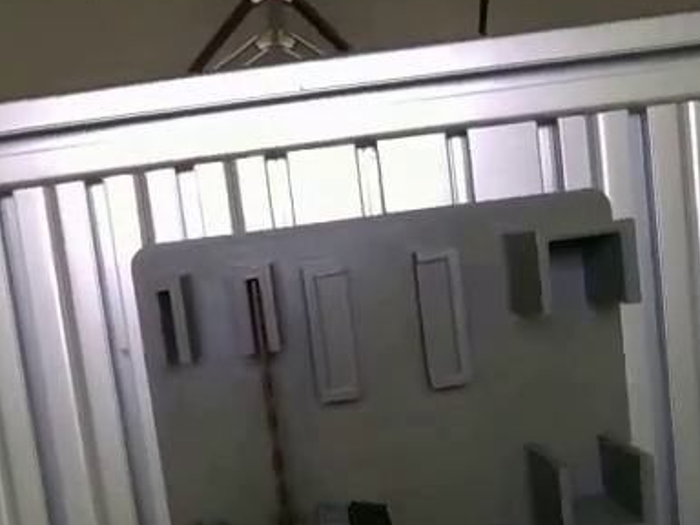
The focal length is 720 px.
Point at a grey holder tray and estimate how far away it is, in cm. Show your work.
Position in the image: (445, 341)
Edge pixels: (158, 436), (625, 397)
Size in pixels = sqrt((625 - 158)^2 + (436 - 397)^2) = 469 px
Physical size: about 20.5 cm
Depth = focal length * physical size / size in pixels = 720 * 20.5 / 469 = 31.5 cm
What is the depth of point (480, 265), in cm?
30.7
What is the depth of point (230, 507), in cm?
31.7
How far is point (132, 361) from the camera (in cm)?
31.9
